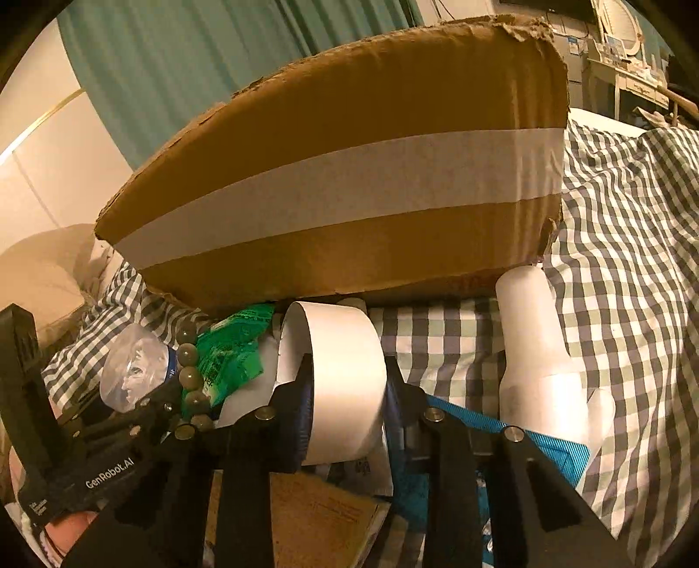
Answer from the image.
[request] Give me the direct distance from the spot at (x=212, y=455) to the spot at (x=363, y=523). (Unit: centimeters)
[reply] about 7.3 centimeters
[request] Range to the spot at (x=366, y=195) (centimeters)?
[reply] about 9.3 centimeters
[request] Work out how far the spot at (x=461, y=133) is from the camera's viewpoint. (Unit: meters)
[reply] about 0.068 meters
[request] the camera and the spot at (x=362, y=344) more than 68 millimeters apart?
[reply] yes
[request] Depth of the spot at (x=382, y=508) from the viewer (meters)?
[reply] about 0.094 meters
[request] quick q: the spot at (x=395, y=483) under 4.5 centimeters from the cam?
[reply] no
